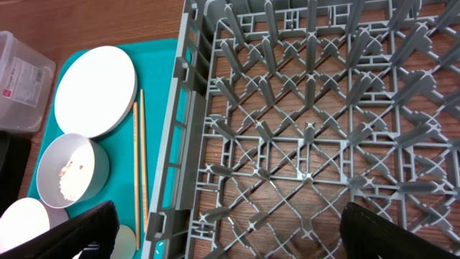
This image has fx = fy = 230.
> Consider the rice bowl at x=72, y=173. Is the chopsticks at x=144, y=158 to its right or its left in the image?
right
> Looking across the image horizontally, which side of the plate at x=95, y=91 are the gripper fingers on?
right
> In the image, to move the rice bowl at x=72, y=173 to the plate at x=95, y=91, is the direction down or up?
up
